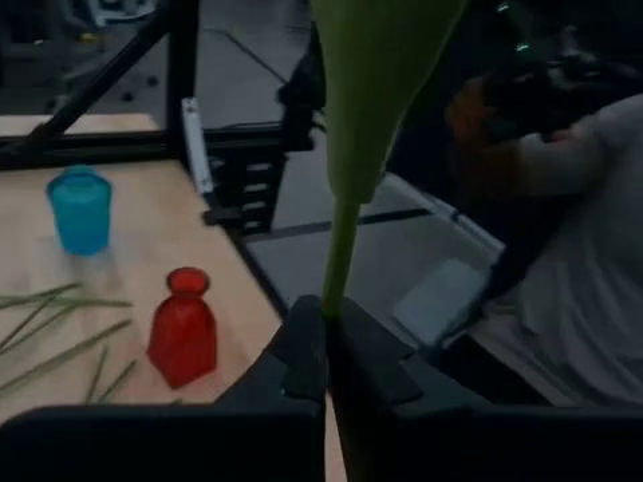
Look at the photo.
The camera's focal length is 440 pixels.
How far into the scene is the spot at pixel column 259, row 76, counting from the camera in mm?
around 3620 mm
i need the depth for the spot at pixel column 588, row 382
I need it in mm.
around 697 mm
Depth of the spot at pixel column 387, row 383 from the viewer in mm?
around 65 mm
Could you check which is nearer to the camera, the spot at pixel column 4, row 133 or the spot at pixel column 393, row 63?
the spot at pixel column 393, row 63
